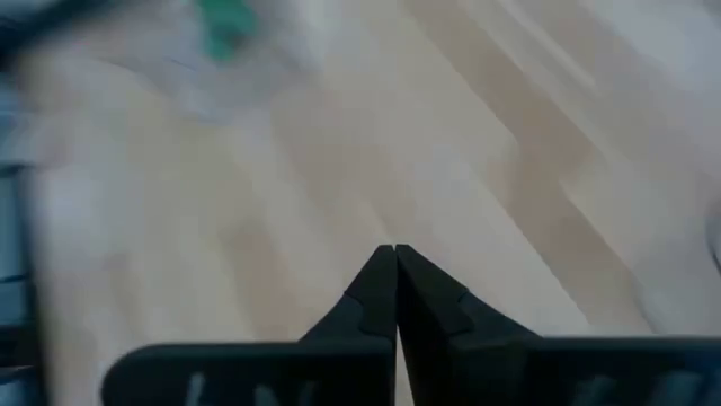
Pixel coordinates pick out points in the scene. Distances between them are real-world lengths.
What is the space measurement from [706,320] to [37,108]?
70.7 cm

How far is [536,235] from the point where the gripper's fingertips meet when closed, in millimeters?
202

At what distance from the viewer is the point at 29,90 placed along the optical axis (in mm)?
482

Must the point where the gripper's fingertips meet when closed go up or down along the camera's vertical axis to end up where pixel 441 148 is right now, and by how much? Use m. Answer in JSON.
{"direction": "up", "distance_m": 0.064}

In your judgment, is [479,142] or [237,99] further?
[237,99]

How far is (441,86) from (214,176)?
0.243m

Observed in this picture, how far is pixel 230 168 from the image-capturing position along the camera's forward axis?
366mm

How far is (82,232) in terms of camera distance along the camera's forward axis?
37.8 cm

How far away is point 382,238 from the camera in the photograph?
29.7cm

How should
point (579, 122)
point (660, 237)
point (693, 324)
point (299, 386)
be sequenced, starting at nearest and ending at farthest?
1. point (299, 386)
2. point (693, 324)
3. point (660, 237)
4. point (579, 122)

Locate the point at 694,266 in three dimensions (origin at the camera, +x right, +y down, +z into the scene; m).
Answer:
(0.223, 0.045, 0.237)

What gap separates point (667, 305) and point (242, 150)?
369 mm

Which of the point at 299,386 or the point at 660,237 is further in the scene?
the point at 660,237

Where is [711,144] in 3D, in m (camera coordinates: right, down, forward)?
(0.263, -0.040, 0.267)

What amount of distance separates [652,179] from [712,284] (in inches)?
3.11

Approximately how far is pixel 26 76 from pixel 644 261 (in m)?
0.735

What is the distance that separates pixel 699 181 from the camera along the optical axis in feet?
0.850

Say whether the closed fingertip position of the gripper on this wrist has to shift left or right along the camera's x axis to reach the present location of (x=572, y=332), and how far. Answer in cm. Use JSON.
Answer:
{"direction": "right", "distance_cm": 13.1}

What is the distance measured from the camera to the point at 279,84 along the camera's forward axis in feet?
1.289

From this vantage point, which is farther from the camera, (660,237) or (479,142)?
(479,142)

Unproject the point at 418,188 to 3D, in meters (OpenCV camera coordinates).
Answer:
(0.051, -0.009, 0.309)

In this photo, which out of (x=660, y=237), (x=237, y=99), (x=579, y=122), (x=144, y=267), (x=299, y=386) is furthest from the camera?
(x=237, y=99)

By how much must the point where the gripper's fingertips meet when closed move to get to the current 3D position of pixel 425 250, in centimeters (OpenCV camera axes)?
(4.1, 2.2, 17.4)

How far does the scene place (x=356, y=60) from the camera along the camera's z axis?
15.16 inches

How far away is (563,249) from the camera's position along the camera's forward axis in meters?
0.261

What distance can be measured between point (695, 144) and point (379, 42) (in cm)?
29.1

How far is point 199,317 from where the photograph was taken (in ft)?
0.999
